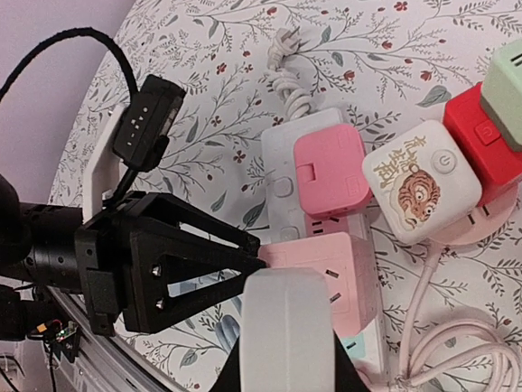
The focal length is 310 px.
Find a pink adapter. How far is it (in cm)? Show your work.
Position in the image: (330, 154)
Edge pixels: (324, 129), (338, 214)
Span in the image = √((338 - 324)² + (214 - 129)²) = 86 px
Physical span ≈ 6.6 cm
Distance from the camera = focal length · physical span / span in the image = 310 · 6.6 / 86 = 23.8 cm
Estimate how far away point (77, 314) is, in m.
0.380
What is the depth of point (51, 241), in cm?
14.8
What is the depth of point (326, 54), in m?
0.316
